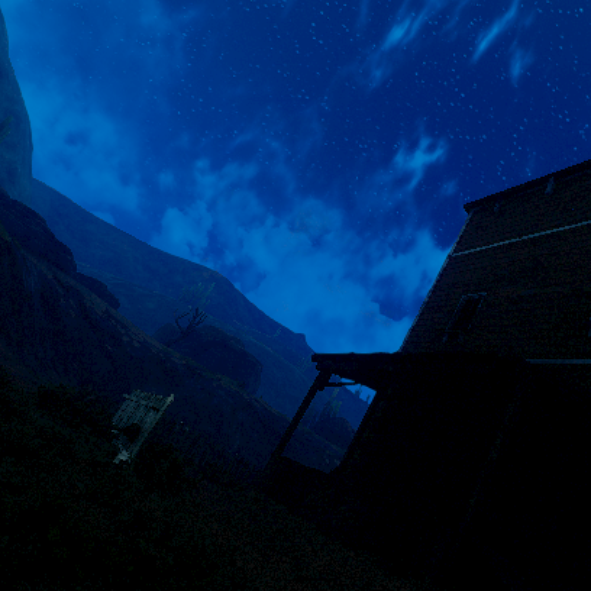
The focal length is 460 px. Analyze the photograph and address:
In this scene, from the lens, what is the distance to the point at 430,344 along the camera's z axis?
487 inches

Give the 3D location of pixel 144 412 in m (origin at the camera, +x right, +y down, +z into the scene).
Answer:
(-2.39, 1.94, 7.66)

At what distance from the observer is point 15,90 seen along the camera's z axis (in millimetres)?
66871

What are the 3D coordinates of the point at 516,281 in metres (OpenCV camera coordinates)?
(5.62, -0.30, 11.25)

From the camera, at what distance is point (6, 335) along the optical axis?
56.8 ft

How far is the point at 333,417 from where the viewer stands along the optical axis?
39875mm

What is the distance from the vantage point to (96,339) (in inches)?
1101

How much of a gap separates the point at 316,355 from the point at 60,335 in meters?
18.0

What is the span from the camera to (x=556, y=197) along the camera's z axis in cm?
1223

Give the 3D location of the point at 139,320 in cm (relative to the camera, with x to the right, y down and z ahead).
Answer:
(-2040, 412, 6594)

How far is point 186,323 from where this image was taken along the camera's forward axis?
6684 centimetres

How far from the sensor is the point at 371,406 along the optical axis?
12.6m

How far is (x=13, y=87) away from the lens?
66.7m

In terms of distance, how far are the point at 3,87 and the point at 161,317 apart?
31402 mm

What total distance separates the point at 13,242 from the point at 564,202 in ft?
70.1

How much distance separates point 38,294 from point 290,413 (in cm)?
4101

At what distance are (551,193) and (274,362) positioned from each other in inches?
2212
